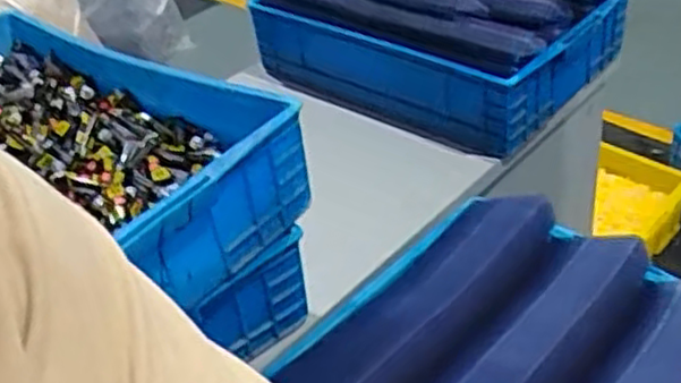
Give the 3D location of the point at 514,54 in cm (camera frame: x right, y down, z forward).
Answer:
(23.1, -18.1, 102.9)

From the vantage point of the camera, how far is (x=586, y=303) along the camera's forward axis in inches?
29.90

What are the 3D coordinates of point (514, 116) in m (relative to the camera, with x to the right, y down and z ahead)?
(0.236, -0.102, 1.054)

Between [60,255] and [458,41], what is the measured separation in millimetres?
901

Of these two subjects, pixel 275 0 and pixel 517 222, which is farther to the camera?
pixel 275 0

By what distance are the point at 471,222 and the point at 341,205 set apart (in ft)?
1.498

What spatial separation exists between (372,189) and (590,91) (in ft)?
1.307

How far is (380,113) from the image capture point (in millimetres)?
1198

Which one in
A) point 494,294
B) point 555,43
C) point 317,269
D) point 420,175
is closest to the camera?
point 494,294

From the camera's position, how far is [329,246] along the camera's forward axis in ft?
4.312

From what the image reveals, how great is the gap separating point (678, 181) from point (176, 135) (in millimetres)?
1336

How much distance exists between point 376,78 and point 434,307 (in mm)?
463

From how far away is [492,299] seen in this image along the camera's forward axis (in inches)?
30.68

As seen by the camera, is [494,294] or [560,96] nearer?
[494,294]

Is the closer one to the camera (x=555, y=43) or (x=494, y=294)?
(x=494, y=294)

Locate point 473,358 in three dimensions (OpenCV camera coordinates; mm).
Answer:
(121, 151, 726)

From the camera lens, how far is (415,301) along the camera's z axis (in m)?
0.814

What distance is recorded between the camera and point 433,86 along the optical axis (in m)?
1.088

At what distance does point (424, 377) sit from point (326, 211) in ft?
2.006

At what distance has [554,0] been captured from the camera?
112.4 centimetres

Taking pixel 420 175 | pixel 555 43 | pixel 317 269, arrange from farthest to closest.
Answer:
pixel 317 269, pixel 420 175, pixel 555 43

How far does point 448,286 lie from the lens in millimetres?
811

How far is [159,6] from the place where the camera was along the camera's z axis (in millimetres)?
2725
